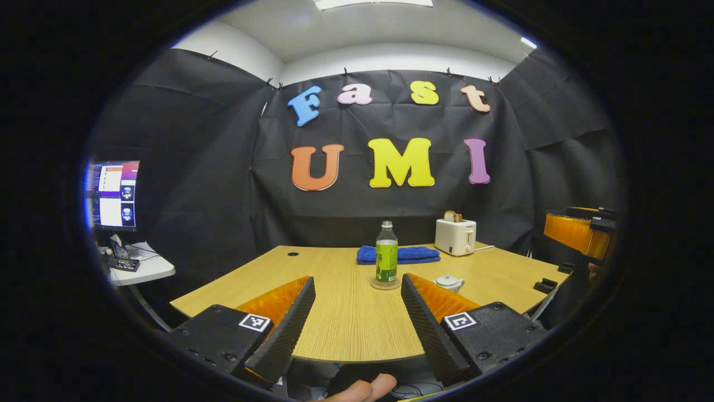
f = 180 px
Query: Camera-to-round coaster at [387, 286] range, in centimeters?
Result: 42.6 cm
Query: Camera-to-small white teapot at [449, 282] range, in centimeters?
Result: 30.9 cm
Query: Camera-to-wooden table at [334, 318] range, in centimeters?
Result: 29.0 cm
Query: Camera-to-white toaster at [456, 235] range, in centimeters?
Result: 61.8 cm
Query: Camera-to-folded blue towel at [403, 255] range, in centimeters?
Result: 61.9 cm
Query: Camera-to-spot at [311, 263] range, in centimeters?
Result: 62.0 cm
